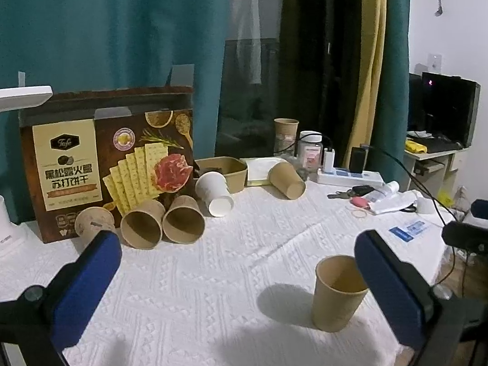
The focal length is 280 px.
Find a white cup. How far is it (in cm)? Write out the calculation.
Pixel: (210, 186)
Edge pixels: (204, 173), (225, 214)
Size in pixels = √((225 - 204)² + (214 - 173)²) = 46 px
Physical size ≈ 10.2 cm
Depth = focal length · physical size / size in pixels = 280 · 10.2 / 46 = 62.1 cm
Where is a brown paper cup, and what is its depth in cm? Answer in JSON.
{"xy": [183, 223], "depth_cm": 51.2}
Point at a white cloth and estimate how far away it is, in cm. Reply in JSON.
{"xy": [200, 336], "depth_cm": 28.5}
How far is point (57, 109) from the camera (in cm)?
38.3
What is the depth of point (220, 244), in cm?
48.3
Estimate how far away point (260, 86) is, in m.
1.530
